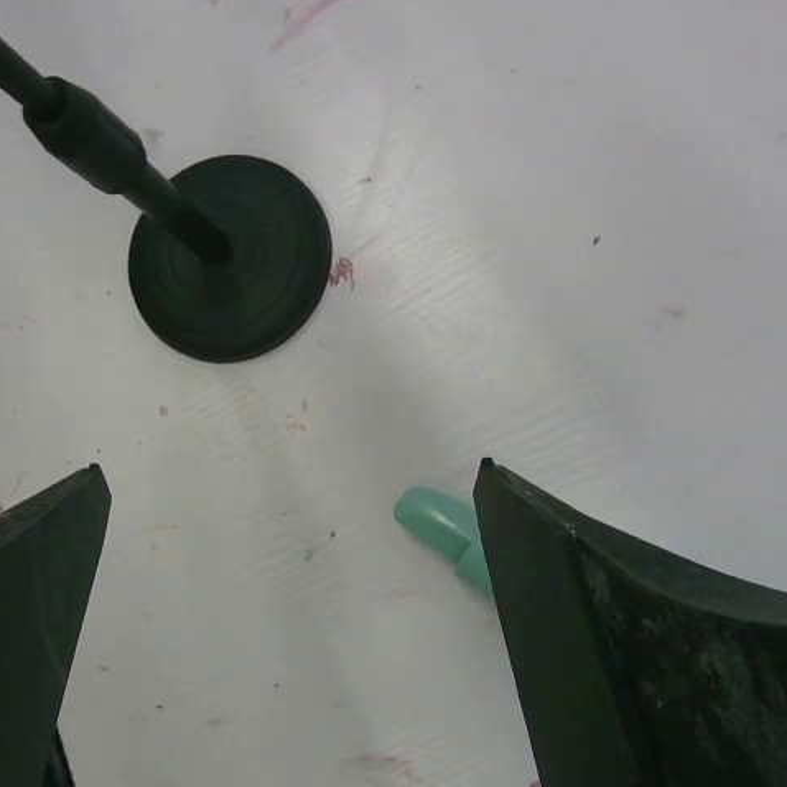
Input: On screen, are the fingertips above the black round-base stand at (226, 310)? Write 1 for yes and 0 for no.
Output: 0
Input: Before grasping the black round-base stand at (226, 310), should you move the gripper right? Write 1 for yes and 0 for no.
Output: 0
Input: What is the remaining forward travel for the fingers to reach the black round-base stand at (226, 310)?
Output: 16.2 centimeters
